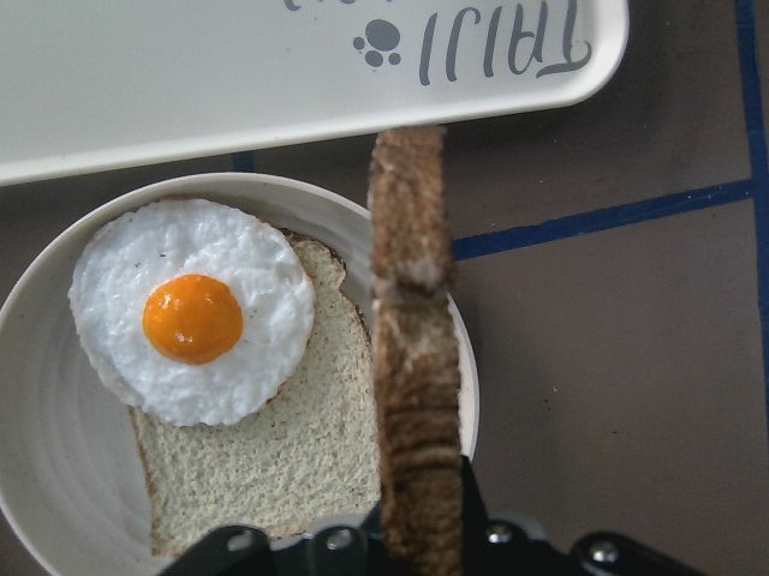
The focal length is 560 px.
- Would the egg be too wide to fit between fingers spread 20cm apart?
- no
- If the robot picked up the egg and carried it over to the plate near x=73, y=497, would it move up or down in the image?
- down
- In comparison with the plate near x=73, y=497, is the egg positioned left or right in the photo?
- right
- In terms of the image's left and right, which way does the bread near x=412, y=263 go to reach the egg?
- left
- In this photo, which way must the plate near x=73, y=497 travel vertically to reach the bread: up or down?
- up
- What is the depth of the plate near x=73, y=497 relative to the bread, as seen from the camera: closer or farther?
- farther
